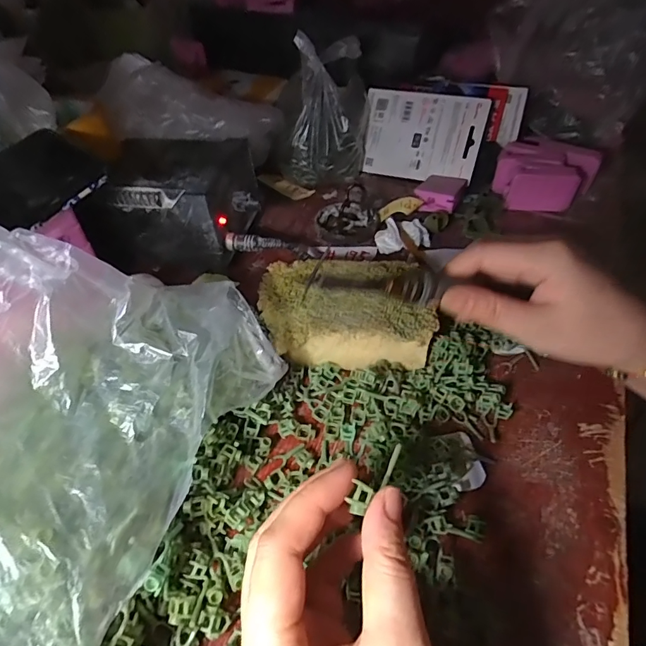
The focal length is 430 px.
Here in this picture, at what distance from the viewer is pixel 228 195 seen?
0.408 meters

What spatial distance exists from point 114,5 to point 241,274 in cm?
48.7

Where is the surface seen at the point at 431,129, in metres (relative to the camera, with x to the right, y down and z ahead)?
(0.137, -0.244, 0.547)

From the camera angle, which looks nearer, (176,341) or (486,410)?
(176,341)

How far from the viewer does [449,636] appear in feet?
0.720

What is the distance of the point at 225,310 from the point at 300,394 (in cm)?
9.0

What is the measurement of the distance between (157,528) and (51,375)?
0.099m

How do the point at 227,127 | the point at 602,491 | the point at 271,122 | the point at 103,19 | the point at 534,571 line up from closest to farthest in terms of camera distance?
the point at 534,571
the point at 602,491
the point at 227,127
the point at 271,122
the point at 103,19

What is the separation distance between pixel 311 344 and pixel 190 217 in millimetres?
160

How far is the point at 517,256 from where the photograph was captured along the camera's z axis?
265 millimetres

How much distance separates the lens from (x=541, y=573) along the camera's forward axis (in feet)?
0.834

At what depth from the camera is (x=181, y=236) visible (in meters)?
0.395

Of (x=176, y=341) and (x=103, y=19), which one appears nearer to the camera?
(x=176, y=341)

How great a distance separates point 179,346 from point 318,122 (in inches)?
14.31

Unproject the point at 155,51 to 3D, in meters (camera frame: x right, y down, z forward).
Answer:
(-0.251, -0.408, 0.651)

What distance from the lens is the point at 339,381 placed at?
33.7 cm

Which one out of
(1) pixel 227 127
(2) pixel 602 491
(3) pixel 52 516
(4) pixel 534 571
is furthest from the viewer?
(1) pixel 227 127

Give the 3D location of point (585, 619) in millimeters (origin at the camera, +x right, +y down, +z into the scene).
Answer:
(145, 164, 240)

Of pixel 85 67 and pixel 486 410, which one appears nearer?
pixel 486 410

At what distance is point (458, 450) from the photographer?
0.969ft

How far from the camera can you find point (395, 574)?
16.3cm

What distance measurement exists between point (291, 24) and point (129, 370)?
21.87 inches

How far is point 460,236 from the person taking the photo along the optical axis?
0.485m
